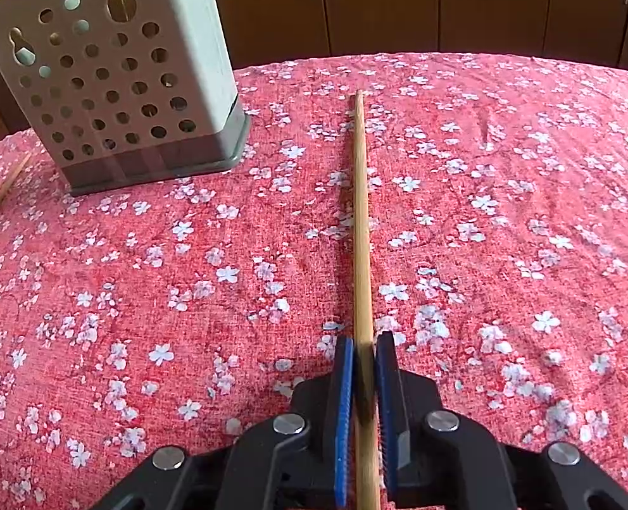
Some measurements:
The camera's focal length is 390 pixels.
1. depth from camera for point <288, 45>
approx. 120 centimetres
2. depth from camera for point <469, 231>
approx. 16 centimetres
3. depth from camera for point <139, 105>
approx. 18 centimetres
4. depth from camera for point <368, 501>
approx. 10 centimetres
